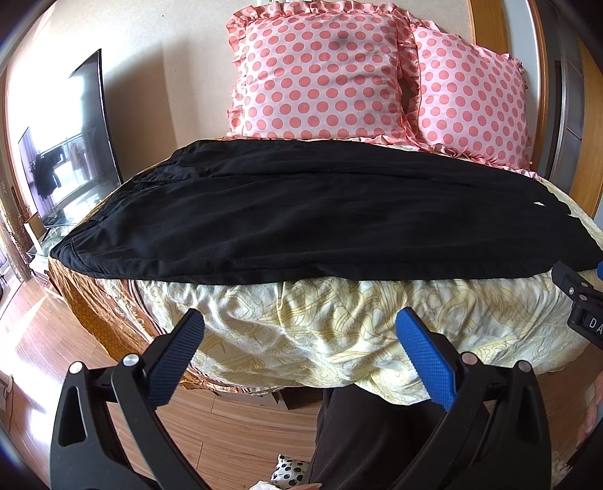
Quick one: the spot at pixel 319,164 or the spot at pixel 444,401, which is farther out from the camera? The spot at pixel 319,164
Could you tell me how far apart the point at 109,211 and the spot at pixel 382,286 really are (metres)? About 0.386 metres
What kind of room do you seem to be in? It looks like a bedroom with a wood-look floor.
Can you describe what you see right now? A black piece of fabric is spread across a bed with a pale patterned cover, with two pink polka-dot pillows behind it, a dark screen to the left, and black gripper jaws with blue pads in front.
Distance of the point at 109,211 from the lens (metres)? About 0.270 metres
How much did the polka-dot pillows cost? I can't tell what the pillows cost just by looking at them.
